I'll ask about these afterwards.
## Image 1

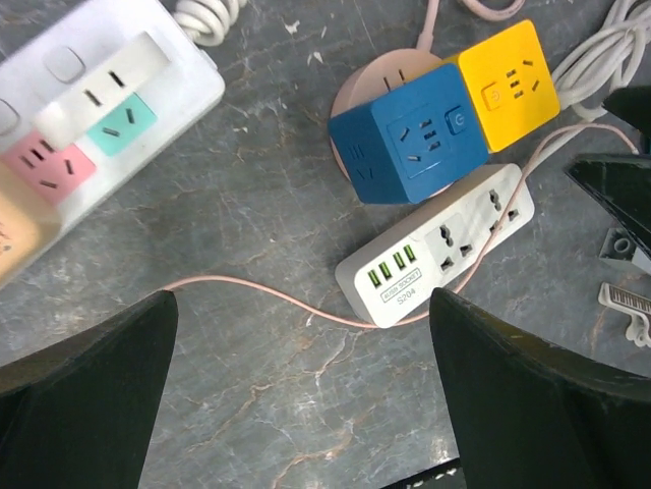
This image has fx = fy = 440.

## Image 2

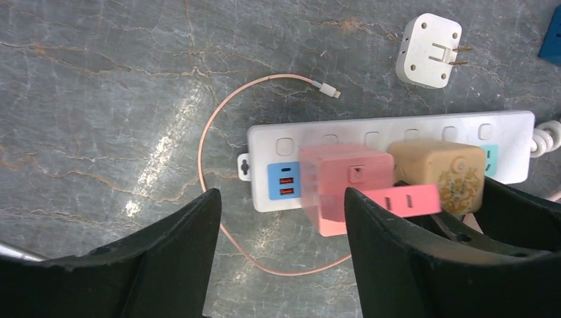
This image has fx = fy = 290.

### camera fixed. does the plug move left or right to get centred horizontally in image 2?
left

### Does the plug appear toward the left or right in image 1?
left

